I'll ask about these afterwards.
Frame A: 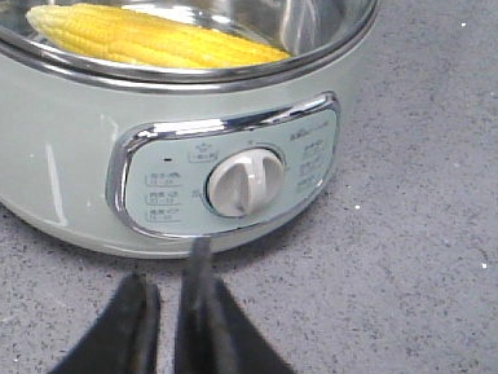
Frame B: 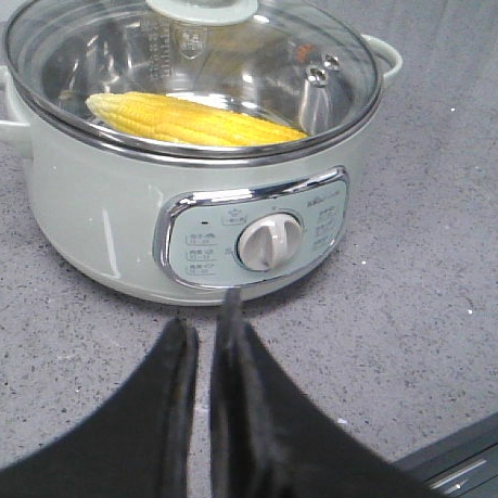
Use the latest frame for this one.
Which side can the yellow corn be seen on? Left.
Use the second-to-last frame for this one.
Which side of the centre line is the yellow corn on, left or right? Left.
